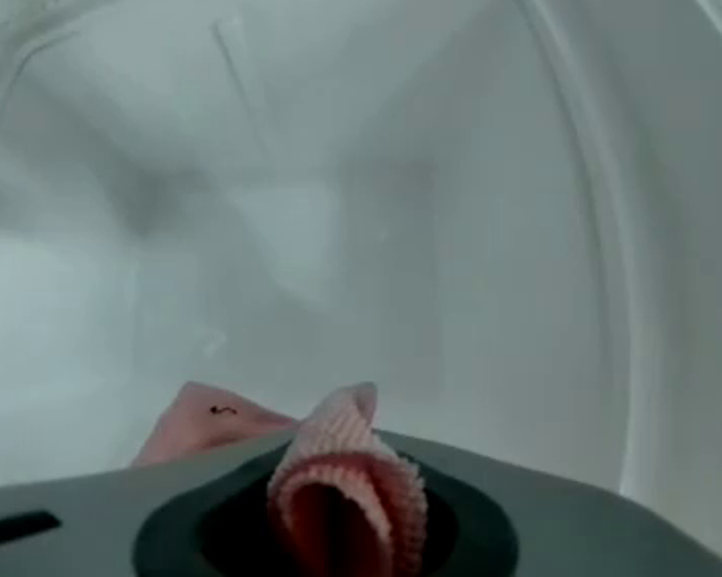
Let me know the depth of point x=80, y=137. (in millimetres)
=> 166 mm
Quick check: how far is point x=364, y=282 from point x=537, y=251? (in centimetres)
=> 13.5 cm
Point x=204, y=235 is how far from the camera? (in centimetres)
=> 24.5 cm
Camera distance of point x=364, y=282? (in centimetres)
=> 23.9 cm
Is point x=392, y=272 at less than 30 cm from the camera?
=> Yes
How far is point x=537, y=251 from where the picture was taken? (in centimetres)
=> 12.8 cm
